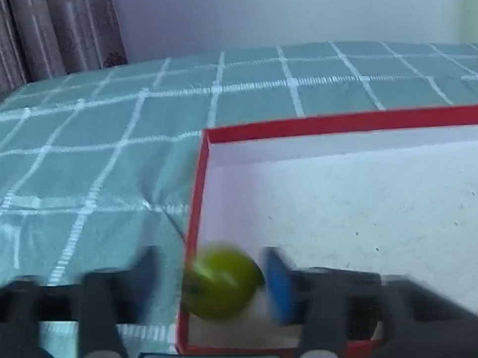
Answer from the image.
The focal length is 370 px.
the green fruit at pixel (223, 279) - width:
28 mm
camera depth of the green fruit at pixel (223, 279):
137 mm
